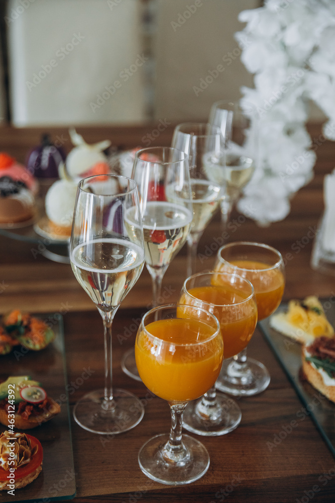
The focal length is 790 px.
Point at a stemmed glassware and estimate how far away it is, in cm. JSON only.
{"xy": [108, 283], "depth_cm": 66.7}
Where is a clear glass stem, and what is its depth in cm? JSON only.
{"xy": [108, 357], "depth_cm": 76.8}
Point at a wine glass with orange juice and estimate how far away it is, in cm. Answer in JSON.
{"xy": [177, 382], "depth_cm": 63.0}
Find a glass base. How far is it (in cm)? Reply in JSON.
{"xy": [110, 417], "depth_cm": 71.8}
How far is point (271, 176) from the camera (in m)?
1.02
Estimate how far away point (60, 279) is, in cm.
93.1
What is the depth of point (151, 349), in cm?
63.1
